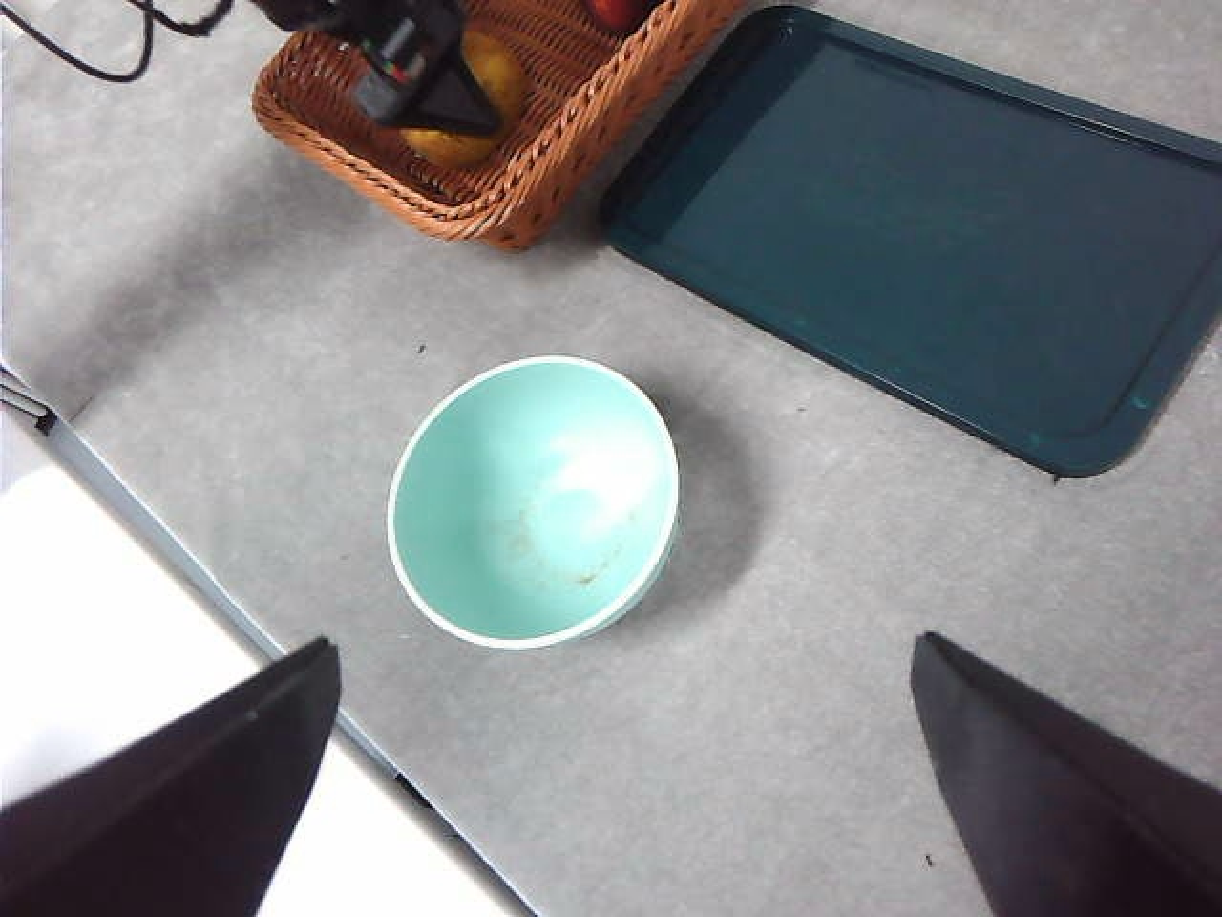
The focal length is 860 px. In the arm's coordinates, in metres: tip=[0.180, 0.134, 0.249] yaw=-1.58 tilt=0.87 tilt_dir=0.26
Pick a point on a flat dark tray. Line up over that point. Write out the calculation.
Flat dark tray: pixel (936, 230)
Going straight down, the gripper lands at: (807, 800)
Offset right in the picture ~ 0.079 m
Offset up in the picture ~ 0.237 m
Picture right, in the arm's axes = (cos(yaw), sin(yaw)) = (cos(-1.58), sin(-1.58)) = (-0.009, -1.000)
Picture up, in the arm's axes = (-sin(yaw), cos(yaw)) = (1.000, -0.009)
Move = offset right * picture right + offset up * picture up = 0.079 * (-0.009, -1.000) + 0.237 * (1.000, -0.009) = (0.236, -0.081) m
New position = tip + move = (0.180, 0.134) + (0.236, -0.081) = (0.416, 0.053) m
Length of the move = sqrt(0.236**2 + (-0.081)**2) = 0.250 m
Lined up already (within 0.02 m)? 0.250 >= 0.02, so no
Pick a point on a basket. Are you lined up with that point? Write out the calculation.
Basket: pixel (516, 172)
Going straight down, the gripper lands at: (807, 800)
Offset right in the picture ~ -0.098 m
Offset up in the picture ~ 0.258 m
Picture right, in the arm's axes = (cos(yaw), sin(yaw)) = (cos(-1.58), sin(-1.58)) = (-0.009, -1.000)
Picture up, in the arm's axes = (-sin(yaw), cos(yaw)) = (1.000, -0.009)
Move = offset right * picture right + offset up * picture up = -0.098 * (-0.009, -1.000) + 0.258 * (1.000, -0.009) = (0.259, 0.096) m
New position = tip + move = (0.180, 0.134) + (0.259, 0.096) = (0.439, 0.230) m
Length of the move = sqrt(0.259**2 + 0.096**2) = 0.276 m
Lined up (within 0.02 m)? 0.276 >= 0.02, so no
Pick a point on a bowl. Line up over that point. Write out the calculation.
Bowl: pixel (535, 501)
Going straight down, the gripper lands at: (807, 800)
Offset right in the picture ~ -0.110 m
Offset up in the picture ~ 0.127 m
Picture right, in the arm's axes = (cos(yaw), sin(yaw)) = (cos(-1.58), sin(-1.58)) = (-0.009, -1.000)
Picture up, in the arm's axes = (-sin(yaw), cos(yaw)) = (1.000, -0.009)
Move = offset right * picture right + offset up * picture up = -0.110 * (-0.009, -1.000) + 0.127 * (1.000, -0.009) = (0.128, 0.109) m
New position = tip + move = (0.180, 0.134) + (0.128, 0.109) = (0.308, 0.243) m
Length of the move = sqrt(0.128**2 + 0.109**2) = 0.168 m
Lined up already (within 0.02 m)? 0.168 >= 0.02, so no
